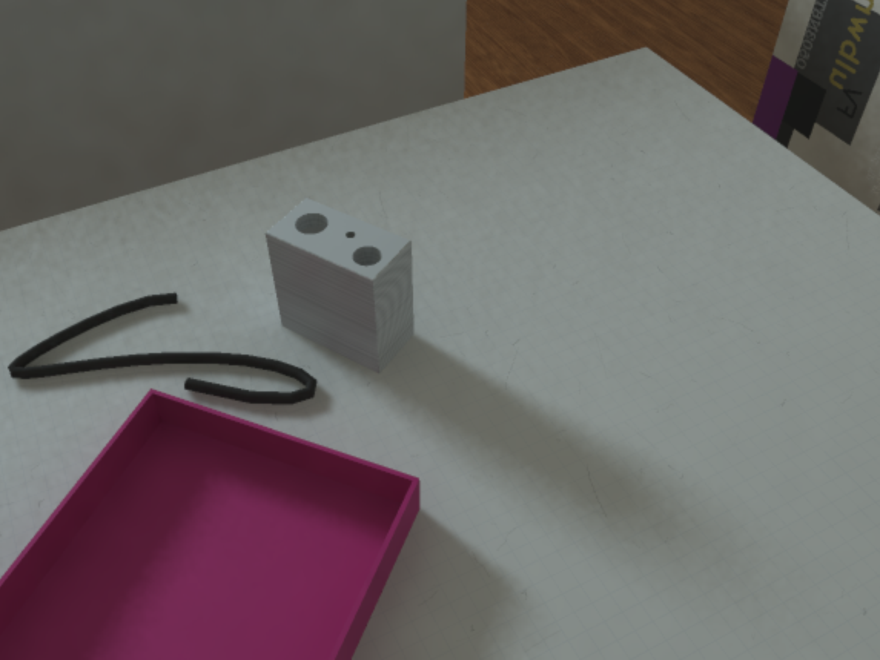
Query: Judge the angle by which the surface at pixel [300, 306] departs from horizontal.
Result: 90 deg.
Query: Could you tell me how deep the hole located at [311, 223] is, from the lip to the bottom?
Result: 0.9cm.
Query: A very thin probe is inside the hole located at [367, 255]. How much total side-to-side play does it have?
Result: 1.5cm.
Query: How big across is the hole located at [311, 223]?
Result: 1.7cm.
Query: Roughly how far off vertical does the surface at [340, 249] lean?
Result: 90 deg.
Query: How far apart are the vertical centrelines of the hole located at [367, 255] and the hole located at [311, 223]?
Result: 3.9cm.
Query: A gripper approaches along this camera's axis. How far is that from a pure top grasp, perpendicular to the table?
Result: 43 deg.
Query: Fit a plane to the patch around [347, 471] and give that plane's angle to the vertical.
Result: 0 deg.
